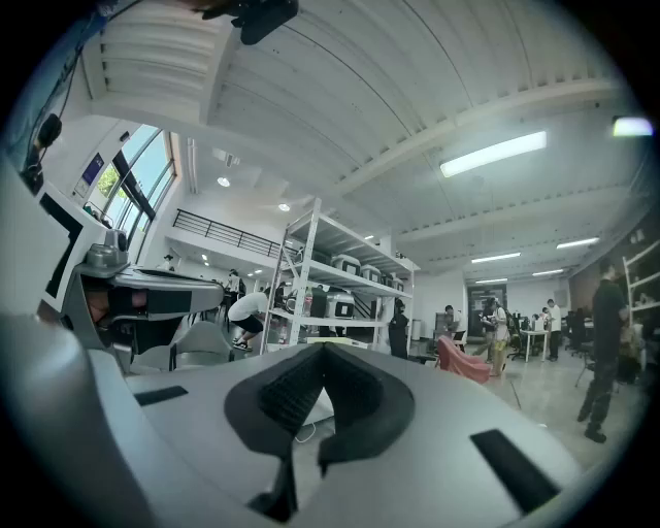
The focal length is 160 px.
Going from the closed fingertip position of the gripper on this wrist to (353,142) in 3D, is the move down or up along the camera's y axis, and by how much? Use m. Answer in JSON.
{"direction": "up", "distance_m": 1.460}

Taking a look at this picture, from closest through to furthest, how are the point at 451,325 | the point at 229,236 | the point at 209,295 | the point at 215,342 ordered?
the point at 209,295 < the point at 215,342 < the point at 451,325 < the point at 229,236

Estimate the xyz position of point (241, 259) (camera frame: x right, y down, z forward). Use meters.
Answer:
(-3.480, -0.280, 5.874)

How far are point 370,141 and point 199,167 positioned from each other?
223.42 inches

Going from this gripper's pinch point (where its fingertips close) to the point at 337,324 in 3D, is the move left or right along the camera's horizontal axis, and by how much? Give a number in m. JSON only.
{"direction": "right", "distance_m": 0.092}

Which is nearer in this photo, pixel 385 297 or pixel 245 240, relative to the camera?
pixel 385 297

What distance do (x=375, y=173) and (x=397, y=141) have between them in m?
0.442

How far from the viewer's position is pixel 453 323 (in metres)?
4.163

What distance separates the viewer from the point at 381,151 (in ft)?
4.983

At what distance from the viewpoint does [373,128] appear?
1.272 meters

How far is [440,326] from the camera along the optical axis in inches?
175.40

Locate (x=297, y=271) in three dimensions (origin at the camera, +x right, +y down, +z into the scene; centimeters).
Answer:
(-26.1, 4.9, 134.6)

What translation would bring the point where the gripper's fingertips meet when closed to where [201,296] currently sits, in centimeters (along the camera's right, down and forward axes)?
(-10.9, -2.5, 1.3)

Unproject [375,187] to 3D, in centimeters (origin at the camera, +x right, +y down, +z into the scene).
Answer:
(72.7, -118.3, 212.2)

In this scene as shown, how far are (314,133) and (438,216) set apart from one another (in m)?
2.444

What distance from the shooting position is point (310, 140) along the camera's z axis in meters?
1.520

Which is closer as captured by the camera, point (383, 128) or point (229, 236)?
point (383, 128)

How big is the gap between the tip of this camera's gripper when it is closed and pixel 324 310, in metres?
1.243

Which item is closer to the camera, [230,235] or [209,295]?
[209,295]

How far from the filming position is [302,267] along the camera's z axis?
1.102 metres

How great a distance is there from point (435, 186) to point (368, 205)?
1122 mm

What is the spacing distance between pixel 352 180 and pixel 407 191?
2.919ft

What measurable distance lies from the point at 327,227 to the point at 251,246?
18.436 ft

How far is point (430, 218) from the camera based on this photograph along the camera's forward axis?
251.5 cm

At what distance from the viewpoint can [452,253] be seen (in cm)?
361.0

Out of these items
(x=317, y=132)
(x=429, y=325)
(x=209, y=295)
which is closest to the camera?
(x=209, y=295)

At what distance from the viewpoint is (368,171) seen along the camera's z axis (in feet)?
5.487
